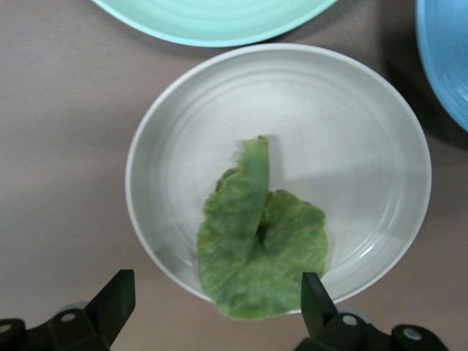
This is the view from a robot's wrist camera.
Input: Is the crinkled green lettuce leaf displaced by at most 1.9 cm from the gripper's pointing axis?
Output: no
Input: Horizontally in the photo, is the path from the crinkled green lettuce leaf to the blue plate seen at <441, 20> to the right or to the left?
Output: right
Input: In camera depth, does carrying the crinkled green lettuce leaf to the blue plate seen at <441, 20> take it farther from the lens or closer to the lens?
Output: closer
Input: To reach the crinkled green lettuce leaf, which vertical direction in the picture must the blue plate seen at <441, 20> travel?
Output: down
